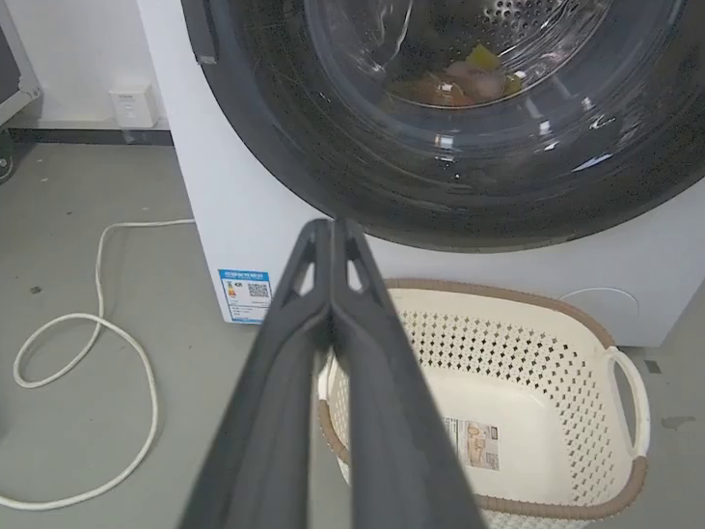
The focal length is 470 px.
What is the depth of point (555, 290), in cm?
58.2
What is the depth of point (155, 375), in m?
0.671
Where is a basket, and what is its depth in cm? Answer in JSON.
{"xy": [518, 357], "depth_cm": 60.2}
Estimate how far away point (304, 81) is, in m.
0.441
